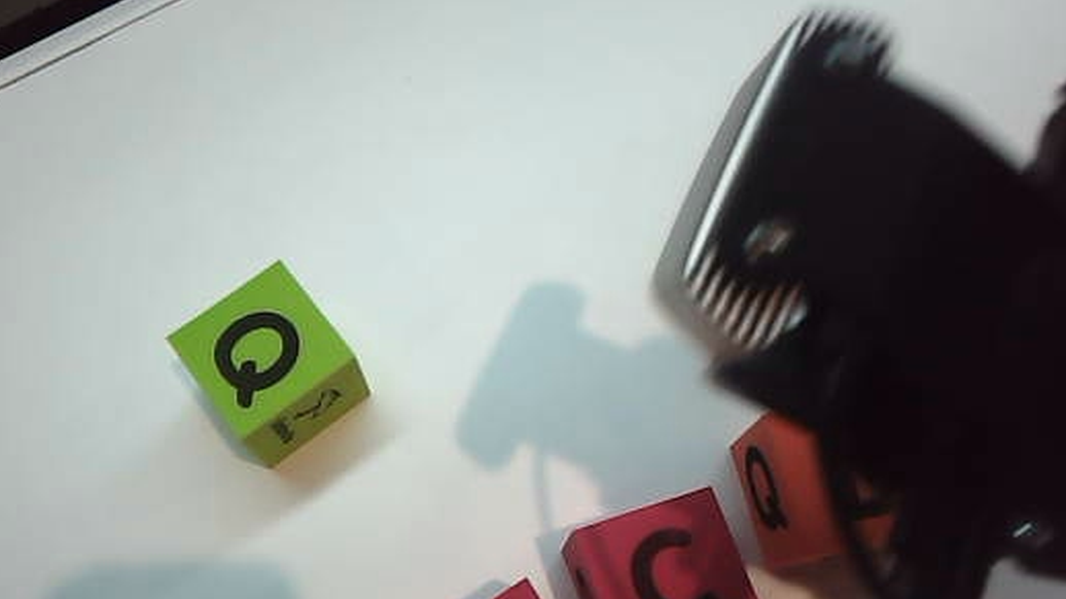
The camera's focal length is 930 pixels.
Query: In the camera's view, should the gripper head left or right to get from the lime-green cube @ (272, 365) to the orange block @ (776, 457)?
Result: Right.
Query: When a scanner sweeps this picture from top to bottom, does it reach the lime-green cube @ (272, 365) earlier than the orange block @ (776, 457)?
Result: Yes.
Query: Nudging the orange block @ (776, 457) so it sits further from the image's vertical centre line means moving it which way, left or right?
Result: Right.
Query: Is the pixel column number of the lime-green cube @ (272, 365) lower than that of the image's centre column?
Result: Yes.
